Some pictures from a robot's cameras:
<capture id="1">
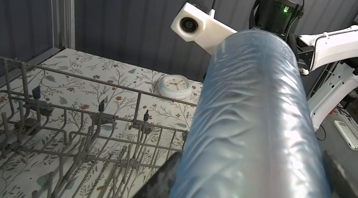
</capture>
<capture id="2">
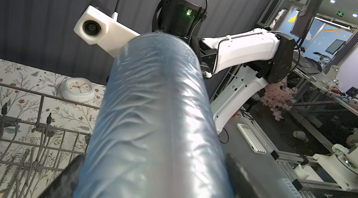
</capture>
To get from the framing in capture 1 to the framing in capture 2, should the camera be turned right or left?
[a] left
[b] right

b

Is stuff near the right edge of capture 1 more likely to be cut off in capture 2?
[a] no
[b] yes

a

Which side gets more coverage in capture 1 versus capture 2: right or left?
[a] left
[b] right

a

